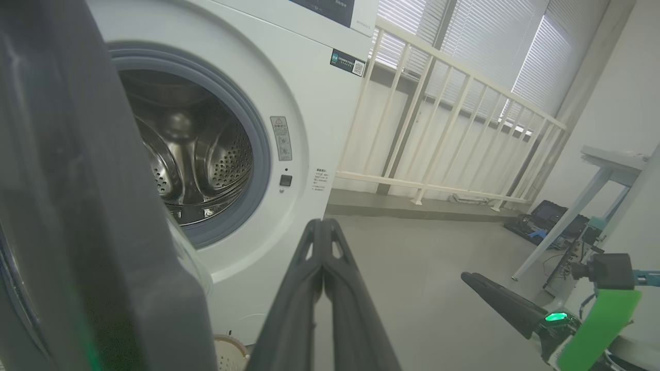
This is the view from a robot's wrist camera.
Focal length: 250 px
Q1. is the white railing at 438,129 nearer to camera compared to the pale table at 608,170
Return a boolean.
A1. false

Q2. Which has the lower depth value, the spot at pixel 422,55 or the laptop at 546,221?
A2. the spot at pixel 422,55

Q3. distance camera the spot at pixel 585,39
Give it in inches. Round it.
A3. roughly 73 inches

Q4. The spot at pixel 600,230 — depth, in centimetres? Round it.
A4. roughly 106 centimetres

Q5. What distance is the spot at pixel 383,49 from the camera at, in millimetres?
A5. roughly 1293 millimetres

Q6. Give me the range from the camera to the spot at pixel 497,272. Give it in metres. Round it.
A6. roughly 1.26 metres

